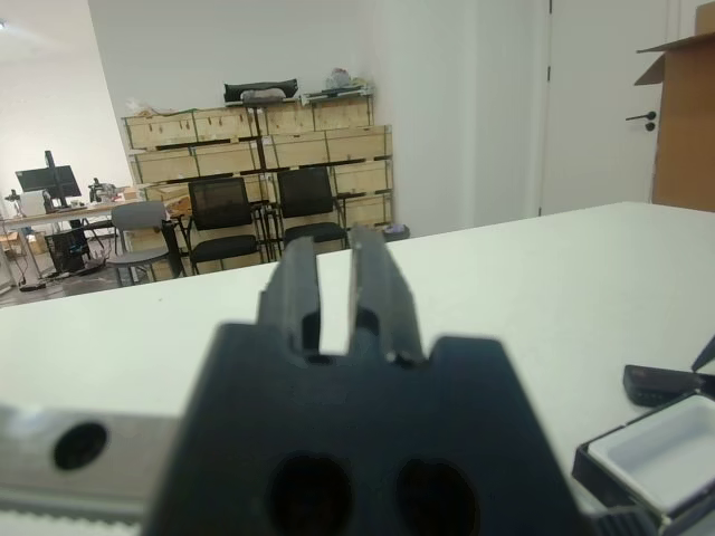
> Camera-wise, the spot at (208, 310) or the spot at (219, 192), which is closer?
The spot at (208, 310).
> Which sits closer to the camera, the spot at (496, 197) or the spot at (486, 372), in this frame?
The spot at (486, 372).
> Kindly provide the distance between the spot at (236, 178) and the spot at (208, 310). Roughly is fine.
8ft.
> Q: distance between the spot at (422, 94) and the spot at (486, 372)? Roughly is fine.
10ft.
> What's the range from the camera to the spot at (236, 178)? Roughly is fine.
9ft.
> camera-to-spot at (32, 63) minus camera-to-spot at (422, 94)? Roughly is fine.
4ft.
> I'm wondering how far the spot at (496, 197) is from the spot at (219, 192). Roughly is fine.
7ft.
